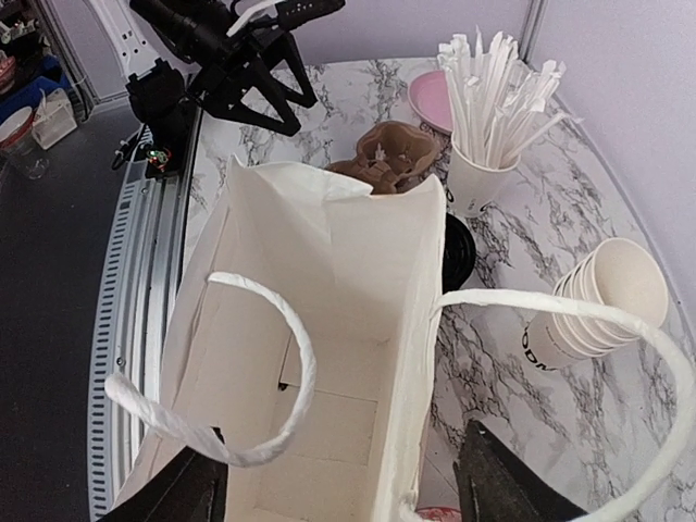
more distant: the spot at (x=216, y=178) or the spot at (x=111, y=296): The spot at (x=216, y=178).
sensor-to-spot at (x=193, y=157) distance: 573 millimetres.
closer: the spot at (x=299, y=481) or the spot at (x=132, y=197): The spot at (x=299, y=481).
